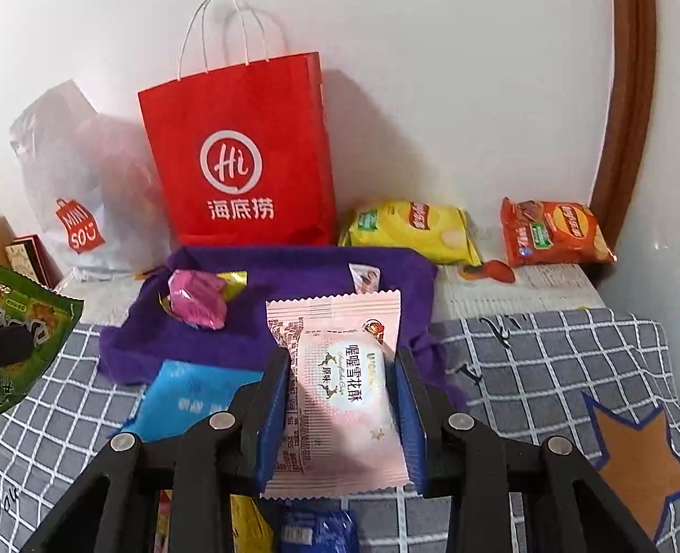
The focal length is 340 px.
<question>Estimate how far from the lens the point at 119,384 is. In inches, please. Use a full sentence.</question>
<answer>In camera coordinates, the point at 119,384 has a depth of 11.8 inches.</answer>
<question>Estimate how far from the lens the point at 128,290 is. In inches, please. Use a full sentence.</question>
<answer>In camera coordinates, the point at 128,290 has a depth of 17.3 inches.</answer>
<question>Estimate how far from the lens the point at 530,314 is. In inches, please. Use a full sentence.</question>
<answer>In camera coordinates, the point at 530,314 has a depth of 13.3 inches.</answer>
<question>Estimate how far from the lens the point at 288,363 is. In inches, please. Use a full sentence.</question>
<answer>In camera coordinates, the point at 288,363 has a depth of 4.3 inches.</answer>
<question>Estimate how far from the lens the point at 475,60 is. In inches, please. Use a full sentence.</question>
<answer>In camera coordinates, the point at 475,60 has a depth of 14.4 inches.</answer>
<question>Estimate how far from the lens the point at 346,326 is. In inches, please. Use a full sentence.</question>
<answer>In camera coordinates, the point at 346,326 has a depth of 4.8 inches.</answer>
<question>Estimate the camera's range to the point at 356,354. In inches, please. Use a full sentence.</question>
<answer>The distance between the camera and the point at 356,354 comes out to 4.3 inches.</answer>
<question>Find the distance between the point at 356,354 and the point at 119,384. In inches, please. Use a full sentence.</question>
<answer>Taking depth into account, the point at 356,354 and the point at 119,384 are 12.9 inches apart.</answer>
